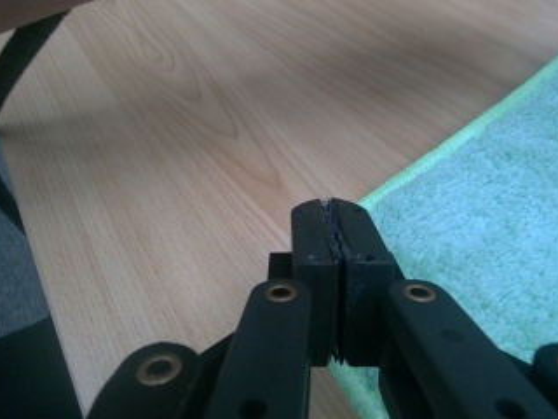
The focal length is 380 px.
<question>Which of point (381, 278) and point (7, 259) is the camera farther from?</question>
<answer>point (7, 259)</answer>
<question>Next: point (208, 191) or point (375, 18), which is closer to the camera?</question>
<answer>point (208, 191)</answer>
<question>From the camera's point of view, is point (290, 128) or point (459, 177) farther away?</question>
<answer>point (290, 128)</answer>
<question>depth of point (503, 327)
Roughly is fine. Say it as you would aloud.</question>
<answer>five inches</answer>
